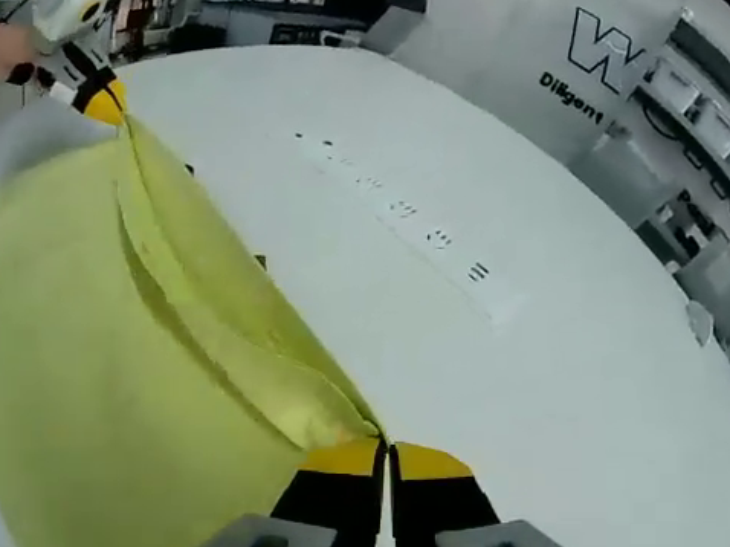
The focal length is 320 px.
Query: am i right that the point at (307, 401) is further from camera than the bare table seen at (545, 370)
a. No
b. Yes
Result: a
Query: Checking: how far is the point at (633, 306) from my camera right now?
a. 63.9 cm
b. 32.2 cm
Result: b
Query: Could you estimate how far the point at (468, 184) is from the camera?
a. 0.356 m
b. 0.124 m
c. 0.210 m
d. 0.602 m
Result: a
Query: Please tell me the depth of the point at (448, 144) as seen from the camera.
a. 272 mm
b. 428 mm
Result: b
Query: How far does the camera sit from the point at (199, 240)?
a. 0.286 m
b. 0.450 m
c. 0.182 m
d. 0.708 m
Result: c
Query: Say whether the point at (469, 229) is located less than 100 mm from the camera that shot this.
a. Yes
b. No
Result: b
